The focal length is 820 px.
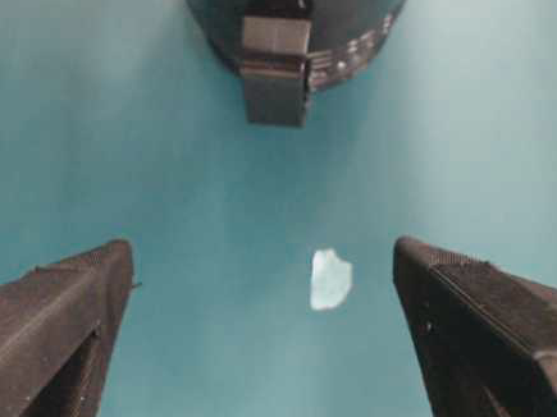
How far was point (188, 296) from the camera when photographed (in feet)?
0.800

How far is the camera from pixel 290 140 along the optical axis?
0.841ft

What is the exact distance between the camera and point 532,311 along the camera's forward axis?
4.42 inches

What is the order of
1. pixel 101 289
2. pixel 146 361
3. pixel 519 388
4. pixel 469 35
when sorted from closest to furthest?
1. pixel 519 388
2. pixel 101 289
3. pixel 146 361
4. pixel 469 35

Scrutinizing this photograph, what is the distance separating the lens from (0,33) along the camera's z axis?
0.270 m

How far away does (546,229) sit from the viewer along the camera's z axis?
0.246 metres

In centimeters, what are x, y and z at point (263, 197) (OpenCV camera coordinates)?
(-0.5, -0.3, 25.2)

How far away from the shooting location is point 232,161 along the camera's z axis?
255mm

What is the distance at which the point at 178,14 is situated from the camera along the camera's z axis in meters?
0.270

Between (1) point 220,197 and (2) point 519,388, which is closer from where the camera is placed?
(2) point 519,388

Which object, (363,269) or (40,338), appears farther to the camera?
(363,269)

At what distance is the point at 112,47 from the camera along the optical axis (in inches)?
10.51

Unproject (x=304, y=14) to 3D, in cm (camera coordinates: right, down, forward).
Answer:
(0.6, -4.8, 20.3)

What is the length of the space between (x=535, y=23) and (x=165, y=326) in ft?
0.500

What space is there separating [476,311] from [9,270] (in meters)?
0.172

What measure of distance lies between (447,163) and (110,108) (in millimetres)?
108

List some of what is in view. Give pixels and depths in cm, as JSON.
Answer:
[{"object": "holder", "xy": [324, 19], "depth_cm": 21.1}]
